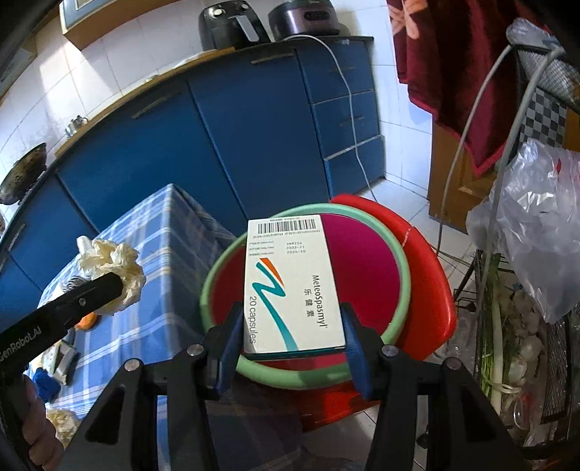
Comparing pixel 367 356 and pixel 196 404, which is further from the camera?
pixel 367 356

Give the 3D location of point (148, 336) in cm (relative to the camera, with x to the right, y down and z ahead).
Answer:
(-13.1, 9.1, 16.2)

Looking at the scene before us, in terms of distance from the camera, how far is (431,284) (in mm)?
205

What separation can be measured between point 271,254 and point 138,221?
337 mm

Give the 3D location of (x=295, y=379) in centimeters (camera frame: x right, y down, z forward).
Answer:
(0.4, 11.7, 15.7)

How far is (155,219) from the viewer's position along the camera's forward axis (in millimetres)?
317

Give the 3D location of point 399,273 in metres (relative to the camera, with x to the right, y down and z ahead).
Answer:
(0.121, 0.040, 0.225)

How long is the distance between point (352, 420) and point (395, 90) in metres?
1.212

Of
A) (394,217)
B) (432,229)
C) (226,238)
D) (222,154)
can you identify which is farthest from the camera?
(432,229)

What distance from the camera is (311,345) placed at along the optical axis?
0.305ft

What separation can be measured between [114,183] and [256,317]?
654 millimetres

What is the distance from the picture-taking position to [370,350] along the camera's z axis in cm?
7.6

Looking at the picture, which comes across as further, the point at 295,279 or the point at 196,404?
the point at 295,279

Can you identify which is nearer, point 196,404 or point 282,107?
point 196,404

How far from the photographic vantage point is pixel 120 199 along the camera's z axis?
523 mm

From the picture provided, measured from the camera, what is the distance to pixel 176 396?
4.9cm

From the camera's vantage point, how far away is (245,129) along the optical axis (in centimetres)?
65.3

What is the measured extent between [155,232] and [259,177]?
528 mm

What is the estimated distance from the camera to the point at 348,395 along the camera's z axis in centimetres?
31.9

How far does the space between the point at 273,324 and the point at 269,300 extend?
0.043ft

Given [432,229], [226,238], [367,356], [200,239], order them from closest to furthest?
1. [367,356]
2. [200,239]
3. [226,238]
4. [432,229]

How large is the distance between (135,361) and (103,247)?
0.359 ft

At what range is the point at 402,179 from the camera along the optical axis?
3.459 ft
